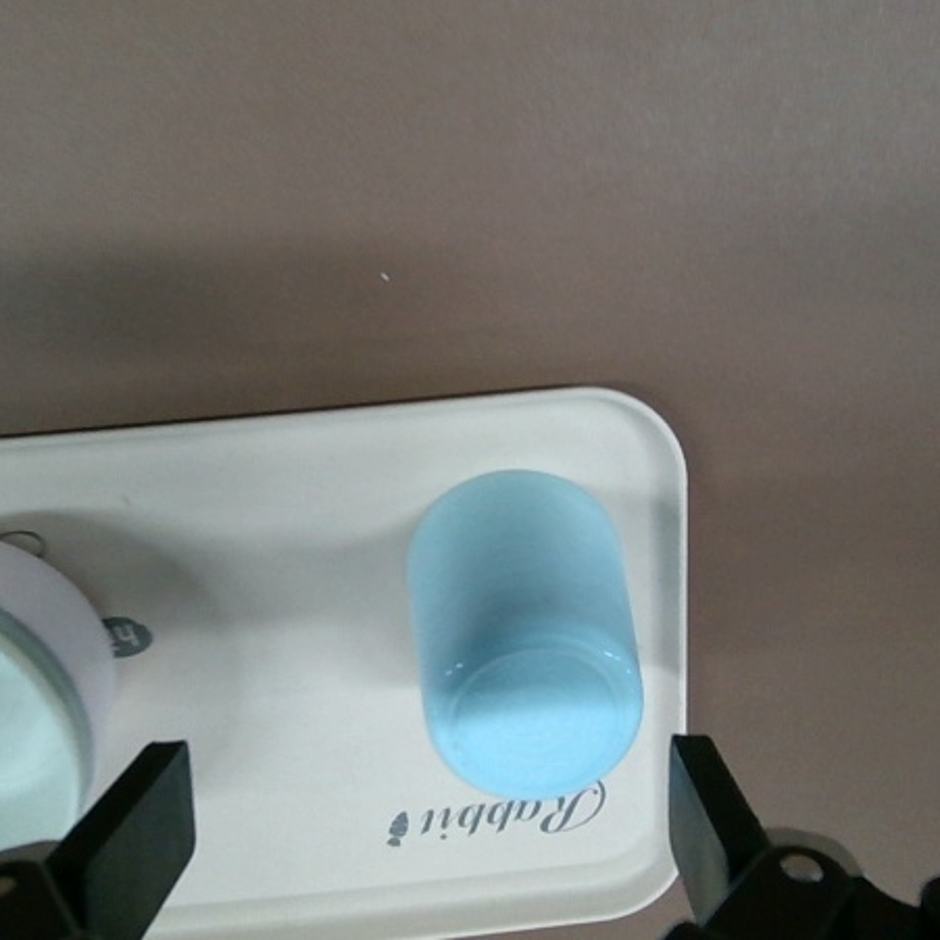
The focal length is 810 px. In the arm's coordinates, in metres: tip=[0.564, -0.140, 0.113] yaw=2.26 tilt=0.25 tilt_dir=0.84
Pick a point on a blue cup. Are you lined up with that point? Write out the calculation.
Blue cup: pixel (517, 586)
Going straight down, the gripper lands at: (438, 646)
Gap right in the picture ≈ 0.020 m
Gap up in the picture ≈ 0.009 m
Picture right, in the arm's axes = (cos(yaw), sin(yaw)) = (cos(2.26), sin(2.26)) = (-0.636, 0.772)
Picture up, in the arm's axes = (-sin(yaw), cos(yaw)) = (-0.772, -0.636)
Move = gap right * picture right + gap up * picture up = 0.020 * (-0.636, 0.772) + 0.009 * (-0.772, -0.636) = (-0.020, 0.010) m
Target = tip + move = (0.564, -0.140) + (-0.020, 0.010) = (0.544, -0.130) m
Distance to move = sqrt((-0.020)^2 + 0.010^2) = 0.022 m
Lined up (within 0.02 m)? 0.022 >= 0.02, so no
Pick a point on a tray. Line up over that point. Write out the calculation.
Tray: pixel (236, 545)
Going straight down, the gripper lands at: (438, 646)
Gap right in the picture ≈ -0.070 m
Gap up in the picture ≈ -0.007 m (measured in the arm's xy plane; from this camera angle, the point appears above the landing spot)
Picture right, in the arm's axes = (cos(yaw), sin(yaw)) = (cos(2.26), sin(2.26)) = (-0.636, 0.772)
Picture up, in the arm's axes = (-sin(yaw), cos(yaw)) = (-0.772, -0.636)
Move = gap right * picture right + gap up * picture up = -0.070 * (-0.636, 0.772) + (-0.007) * (-0.772, -0.636) = (0.050, -0.050) m
Target = tip + move = (0.564, -0.140) + (0.050, -0.050) = (0.614, -0.190) m
Distance to move = sqrt(0.050^2 + (-0.050)^2) = 0.071 m
Already lined up (within 0.02 m)? 0.071 >= 0.02, so no
